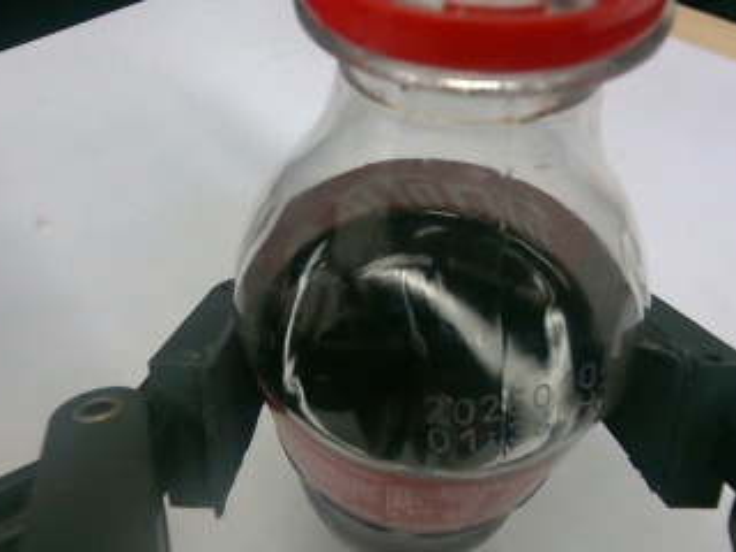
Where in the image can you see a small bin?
I can't answer that: there isn't a small bin in the photo.
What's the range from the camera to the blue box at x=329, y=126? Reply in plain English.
I can't find the blue box in this picture.
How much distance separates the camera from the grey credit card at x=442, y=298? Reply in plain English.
There isn't a grey credit card in this view.
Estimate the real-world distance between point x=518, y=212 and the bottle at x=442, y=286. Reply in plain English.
I get 1.4 cm.
